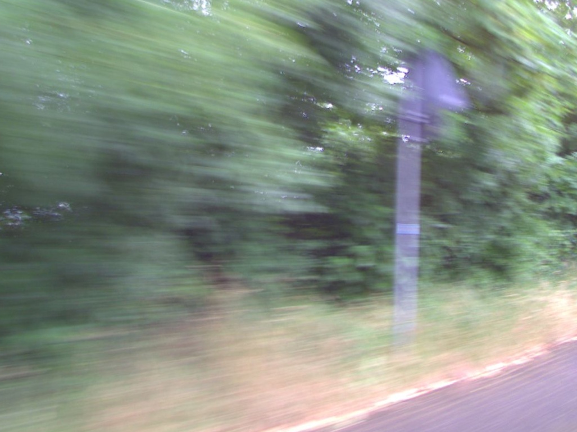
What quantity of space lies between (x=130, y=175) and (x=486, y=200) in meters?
7.56

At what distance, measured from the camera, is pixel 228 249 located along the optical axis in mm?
6346

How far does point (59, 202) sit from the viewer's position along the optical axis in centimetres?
382

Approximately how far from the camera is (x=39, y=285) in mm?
3862

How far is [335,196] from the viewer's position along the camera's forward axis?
7.45m

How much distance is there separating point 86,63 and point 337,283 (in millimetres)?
6107

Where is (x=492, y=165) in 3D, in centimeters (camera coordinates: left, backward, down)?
(-303, -856, -71)

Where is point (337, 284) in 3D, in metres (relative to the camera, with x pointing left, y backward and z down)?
(-0.72, -8.17, 0.97)

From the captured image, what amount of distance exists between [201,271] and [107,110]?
347 centimetres

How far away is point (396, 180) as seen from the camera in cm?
782

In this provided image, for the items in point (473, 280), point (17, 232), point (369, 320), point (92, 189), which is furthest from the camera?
point (473, 280)

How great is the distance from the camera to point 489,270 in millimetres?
9702

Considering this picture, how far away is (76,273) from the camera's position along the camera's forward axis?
13.3 ft

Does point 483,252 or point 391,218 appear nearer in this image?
point 391,218

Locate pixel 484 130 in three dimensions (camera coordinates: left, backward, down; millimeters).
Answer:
(-2374, -7001, -998)

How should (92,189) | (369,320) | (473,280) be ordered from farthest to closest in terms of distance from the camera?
1. (473,280)
2. (369,320)
3. (92,189)

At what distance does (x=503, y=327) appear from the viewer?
22.8ft

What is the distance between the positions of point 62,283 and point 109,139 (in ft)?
6.50

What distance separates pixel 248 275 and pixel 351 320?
1.47 meters

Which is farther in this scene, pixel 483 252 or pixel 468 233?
pixel 483 252

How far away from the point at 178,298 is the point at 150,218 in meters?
1.10

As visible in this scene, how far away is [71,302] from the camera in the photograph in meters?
3.98

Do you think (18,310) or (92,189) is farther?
(92,189)
